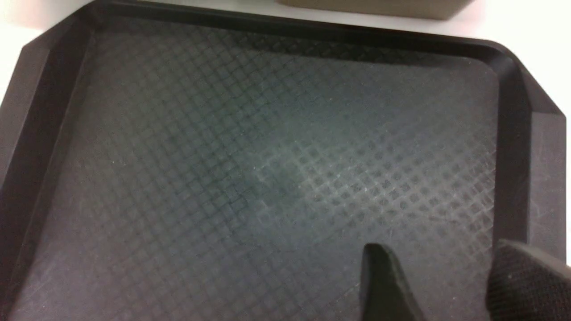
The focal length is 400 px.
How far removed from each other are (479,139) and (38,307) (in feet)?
1.199

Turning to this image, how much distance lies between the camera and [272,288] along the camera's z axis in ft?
0.990

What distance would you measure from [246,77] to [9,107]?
0.622 feet

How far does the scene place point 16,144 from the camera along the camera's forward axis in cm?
31.3

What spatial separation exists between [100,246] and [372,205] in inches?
8.42

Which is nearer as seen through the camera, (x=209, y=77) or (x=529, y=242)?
(x=529, y=242)

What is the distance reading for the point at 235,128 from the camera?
0.337 m

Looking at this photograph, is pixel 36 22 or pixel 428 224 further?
pixel 36 22

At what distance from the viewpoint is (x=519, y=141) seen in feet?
1.001

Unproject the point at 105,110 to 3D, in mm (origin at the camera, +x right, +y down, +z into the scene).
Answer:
(-161, -49, 348)

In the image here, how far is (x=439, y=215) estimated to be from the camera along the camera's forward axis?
1.017 ft

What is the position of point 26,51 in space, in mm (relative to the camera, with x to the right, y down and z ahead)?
(-220, -96, 334)

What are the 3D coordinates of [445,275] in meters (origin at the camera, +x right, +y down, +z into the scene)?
(0.111, 0.079, 0.298)

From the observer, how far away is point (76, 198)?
1.078 ft

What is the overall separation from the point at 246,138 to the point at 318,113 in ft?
0.206

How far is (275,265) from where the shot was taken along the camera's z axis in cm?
30.6

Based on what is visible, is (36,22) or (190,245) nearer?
(190,245)

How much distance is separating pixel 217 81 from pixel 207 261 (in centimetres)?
15.1

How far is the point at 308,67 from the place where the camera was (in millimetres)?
349

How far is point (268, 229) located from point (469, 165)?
0.166 metres

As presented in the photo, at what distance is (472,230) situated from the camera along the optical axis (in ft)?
1.003
